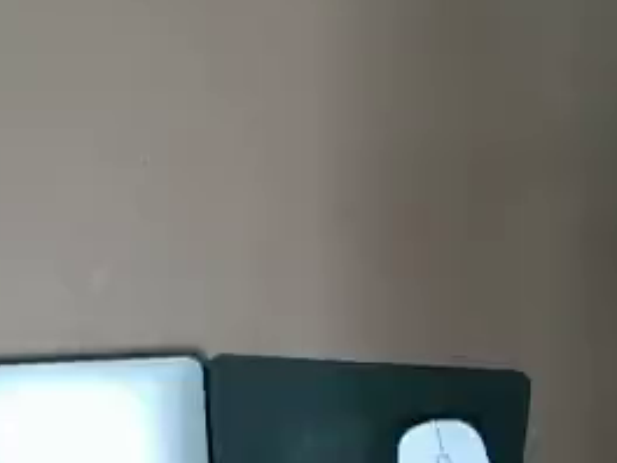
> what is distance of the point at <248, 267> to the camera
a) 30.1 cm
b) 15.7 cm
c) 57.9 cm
c
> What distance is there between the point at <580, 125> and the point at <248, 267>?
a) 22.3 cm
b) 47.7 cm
a
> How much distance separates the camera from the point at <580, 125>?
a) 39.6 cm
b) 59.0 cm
b
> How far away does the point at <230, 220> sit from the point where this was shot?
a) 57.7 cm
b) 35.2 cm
a
